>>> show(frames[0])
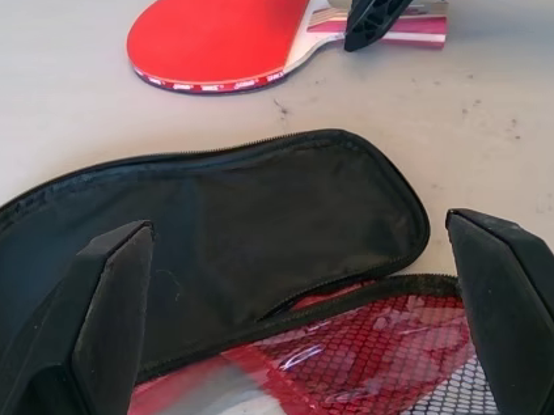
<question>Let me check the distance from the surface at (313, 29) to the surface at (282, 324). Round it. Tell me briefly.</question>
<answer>About 25 centimetres.</answer>
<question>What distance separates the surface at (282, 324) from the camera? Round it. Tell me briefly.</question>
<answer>I'd say 23 centimetres.</answer>
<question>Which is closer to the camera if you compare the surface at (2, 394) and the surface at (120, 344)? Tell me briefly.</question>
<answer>Going with the surface at (2, 394).</answer>
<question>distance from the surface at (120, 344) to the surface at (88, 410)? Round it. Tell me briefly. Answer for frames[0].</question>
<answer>Straight line: 2 centimetres.</answer>
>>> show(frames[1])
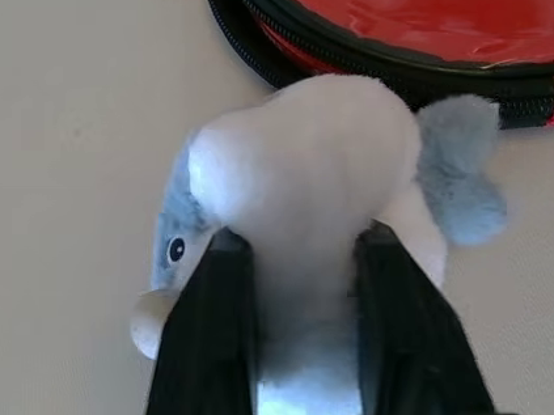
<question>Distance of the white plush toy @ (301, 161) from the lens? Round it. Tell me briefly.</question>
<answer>That's 11 centimetres.</answer>
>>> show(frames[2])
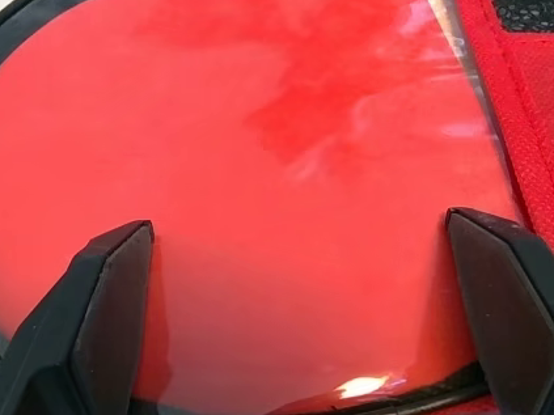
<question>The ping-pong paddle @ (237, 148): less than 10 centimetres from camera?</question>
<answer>No.</answer>
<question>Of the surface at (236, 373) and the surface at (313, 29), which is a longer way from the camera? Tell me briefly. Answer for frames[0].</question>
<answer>The surface at (313, 29) lies farther out.</answer>
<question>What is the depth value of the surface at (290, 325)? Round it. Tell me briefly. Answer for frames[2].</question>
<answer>I'd say 11 centimetres.</answer>
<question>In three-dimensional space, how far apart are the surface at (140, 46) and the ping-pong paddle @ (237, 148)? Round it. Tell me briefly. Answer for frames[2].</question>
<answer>Estimated: 5 centimetres.</answer>
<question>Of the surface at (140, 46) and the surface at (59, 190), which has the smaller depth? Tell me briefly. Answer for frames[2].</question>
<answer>The surface at (59, 190) is closer.</answer>
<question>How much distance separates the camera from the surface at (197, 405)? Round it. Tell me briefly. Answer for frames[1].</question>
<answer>Approximately 7 centimetres.</answer>
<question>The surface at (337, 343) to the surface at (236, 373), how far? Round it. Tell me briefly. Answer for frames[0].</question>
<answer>It's about 5 centimetres.</answer>
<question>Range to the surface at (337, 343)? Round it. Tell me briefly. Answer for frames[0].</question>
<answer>It's 22 centimetres away.</answer>
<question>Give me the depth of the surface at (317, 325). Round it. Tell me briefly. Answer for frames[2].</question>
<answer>11 centimetres, roughly.</answer>
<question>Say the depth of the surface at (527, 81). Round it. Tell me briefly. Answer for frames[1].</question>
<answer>It's 15 centimetres away.</answer>
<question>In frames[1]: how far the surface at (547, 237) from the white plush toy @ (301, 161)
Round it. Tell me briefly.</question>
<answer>It comes to 8 centimetres.</answer>
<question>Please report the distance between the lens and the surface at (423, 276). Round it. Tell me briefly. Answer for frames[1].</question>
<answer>9 centimetres from the camera.</answer>
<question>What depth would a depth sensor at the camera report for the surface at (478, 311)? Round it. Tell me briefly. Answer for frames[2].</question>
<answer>Looks like 10 centimetres.</answer>
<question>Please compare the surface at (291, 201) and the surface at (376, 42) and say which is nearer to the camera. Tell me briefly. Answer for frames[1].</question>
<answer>The surface at (291, 201) is closer to the camera.</answer>
